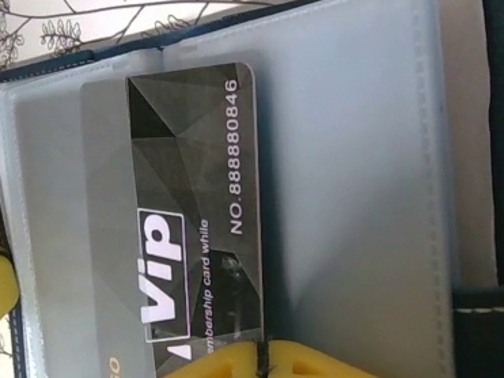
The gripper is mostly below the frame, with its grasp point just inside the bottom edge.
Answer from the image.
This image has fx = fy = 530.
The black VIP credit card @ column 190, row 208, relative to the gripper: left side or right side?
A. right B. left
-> B. left
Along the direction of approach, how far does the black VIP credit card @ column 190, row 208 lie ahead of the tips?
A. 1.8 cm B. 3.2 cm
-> A. 1.8 cm
